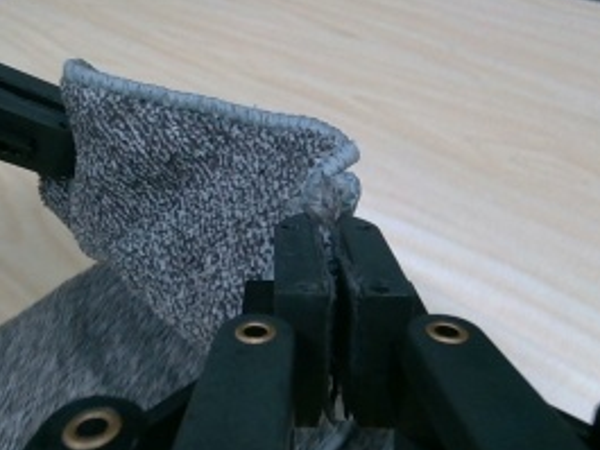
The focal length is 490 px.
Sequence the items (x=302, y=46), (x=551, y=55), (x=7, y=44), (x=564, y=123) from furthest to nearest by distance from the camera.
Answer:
(x=7, y=44) → (x=302, y=46) → (x=551, y=55) → (x=564, y=123)

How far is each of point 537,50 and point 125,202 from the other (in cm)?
28.5

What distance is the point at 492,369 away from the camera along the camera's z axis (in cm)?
6.3

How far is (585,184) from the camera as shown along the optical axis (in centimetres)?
24.7

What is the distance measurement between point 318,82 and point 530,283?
18.0 cm

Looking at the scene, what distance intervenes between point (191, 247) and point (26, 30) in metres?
0.38

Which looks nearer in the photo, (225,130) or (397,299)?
(397,299)

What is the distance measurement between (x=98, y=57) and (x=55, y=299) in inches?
8.69

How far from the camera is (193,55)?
1.166 feet

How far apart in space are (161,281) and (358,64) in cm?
23.5

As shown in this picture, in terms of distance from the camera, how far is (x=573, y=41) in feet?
1.04

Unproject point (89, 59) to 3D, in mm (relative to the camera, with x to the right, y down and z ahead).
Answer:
(-161, -126, 366)

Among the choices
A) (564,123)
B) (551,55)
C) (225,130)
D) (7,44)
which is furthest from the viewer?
(7,44)

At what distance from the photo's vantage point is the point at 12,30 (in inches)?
16.20

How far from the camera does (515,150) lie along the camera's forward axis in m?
0.27

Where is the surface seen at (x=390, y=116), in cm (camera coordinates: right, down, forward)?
(5.3, -6.4, 29.2)

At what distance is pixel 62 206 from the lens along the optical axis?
0.18m

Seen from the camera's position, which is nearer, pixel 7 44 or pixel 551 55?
pixel 551 55

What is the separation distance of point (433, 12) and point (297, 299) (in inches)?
13.32

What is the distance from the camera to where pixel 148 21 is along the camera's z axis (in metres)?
0.39

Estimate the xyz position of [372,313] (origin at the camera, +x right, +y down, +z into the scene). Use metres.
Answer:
(0.011, 0.014, 0.077)

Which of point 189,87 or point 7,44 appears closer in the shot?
point 189,87

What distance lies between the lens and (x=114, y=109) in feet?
0.43
